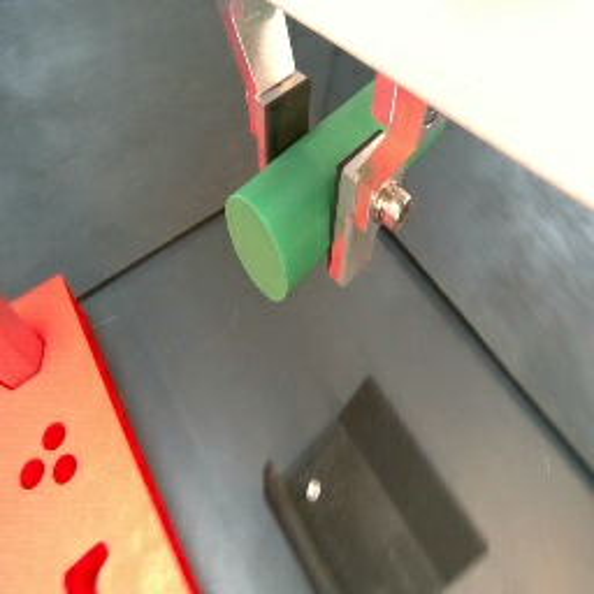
Input: Who's farther from the camera here, the fixture at (384, 500) or the surface at (305, 126)?
Output: the fixture at (384, 500)
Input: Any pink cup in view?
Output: nope
Input: 400 mm — is the surface at (372, 446) closer than that to the camera?
Output: yep
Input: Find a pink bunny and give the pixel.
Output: no pink bunny visible
